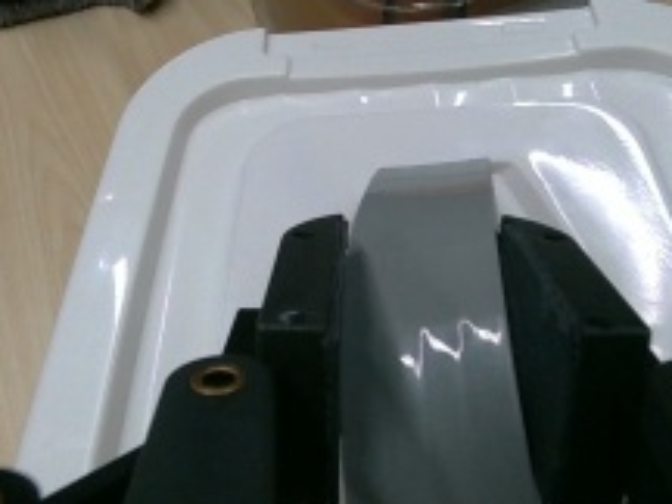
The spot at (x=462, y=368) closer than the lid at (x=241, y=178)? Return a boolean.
True
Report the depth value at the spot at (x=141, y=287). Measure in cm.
Around 14.1 centimeters.
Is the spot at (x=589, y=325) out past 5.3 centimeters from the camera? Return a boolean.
True
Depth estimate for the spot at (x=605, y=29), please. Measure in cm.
Looks like 17.8 centimeters.
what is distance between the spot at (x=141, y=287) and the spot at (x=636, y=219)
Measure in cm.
It's about 10.3 centimeters.
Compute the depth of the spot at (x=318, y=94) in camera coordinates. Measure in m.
0.179 meters or so.
